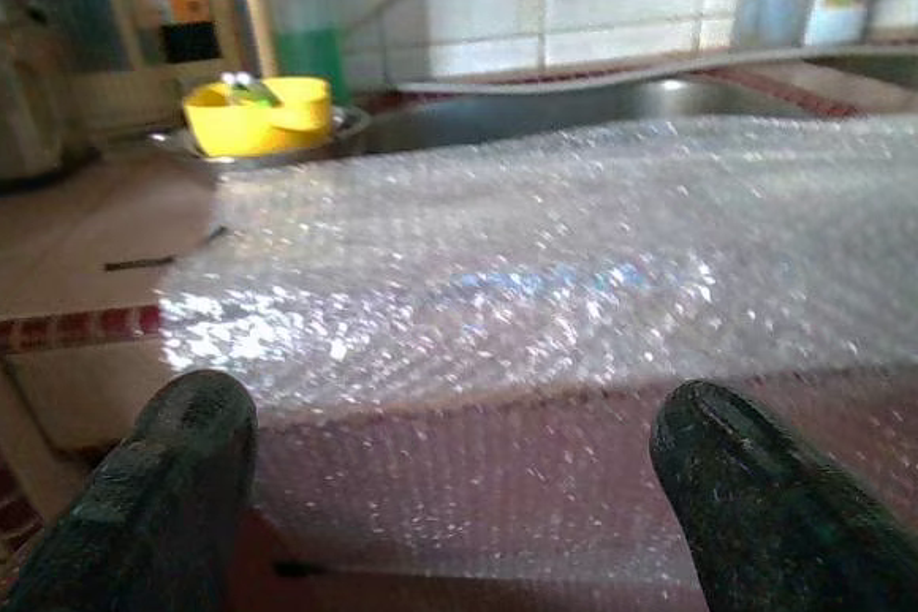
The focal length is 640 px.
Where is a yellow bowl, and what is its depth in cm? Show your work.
Location: (247, 128)
Endpoints: (188, 123), (330, 110)
Size in the image = √((330 - 188)² + (123 - 110)²) = 143 px
Actual size ≈ 10.1 cm
Depth = focal length · actual size / size in the image = 640 · 10.1 / 143 = 45.2 cm
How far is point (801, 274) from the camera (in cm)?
29.5
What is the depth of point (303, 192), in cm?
39.3
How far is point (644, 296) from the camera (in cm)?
29.5
